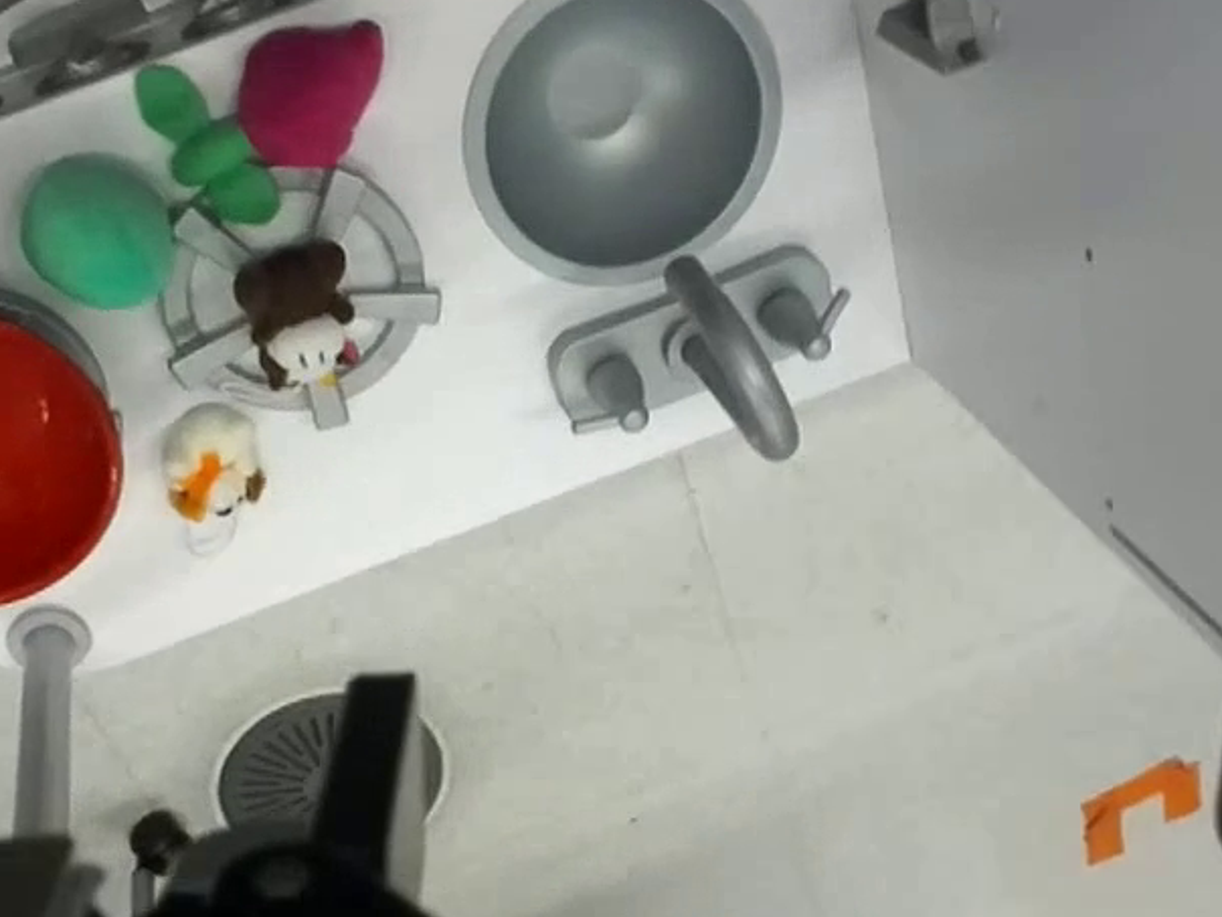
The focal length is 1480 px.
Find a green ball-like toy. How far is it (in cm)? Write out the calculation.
Pixel: (100, 237)
Edge pixels: (22, 212), (175, 250)
Size in pixels = √((175 - 22)² + (250 - 212)²) = 158 px
Real size ≈ 6.6 cm
Distance = focal length · real size / size in pixels = 1480 · 6.6 / 158 = 61.8 cm
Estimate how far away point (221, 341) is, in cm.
72.2
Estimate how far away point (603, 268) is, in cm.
73.6
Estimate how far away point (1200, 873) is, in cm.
185.3
